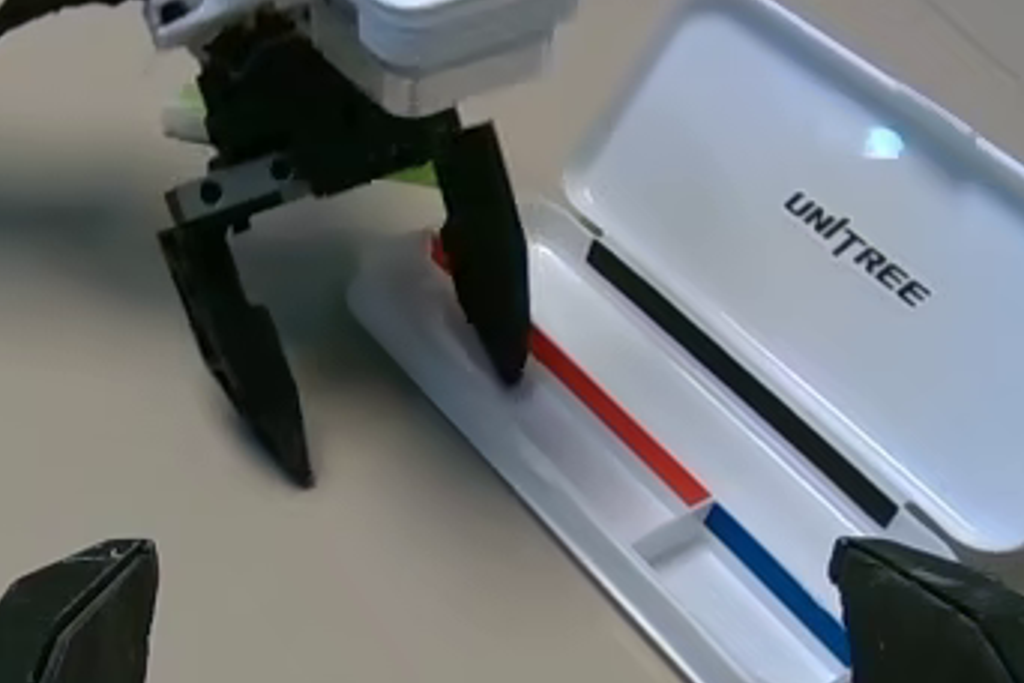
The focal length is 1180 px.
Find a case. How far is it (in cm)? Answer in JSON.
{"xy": [821, 319], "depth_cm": 34.9}
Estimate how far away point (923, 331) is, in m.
0.329
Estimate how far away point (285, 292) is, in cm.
37.2
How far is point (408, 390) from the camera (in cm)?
35.2
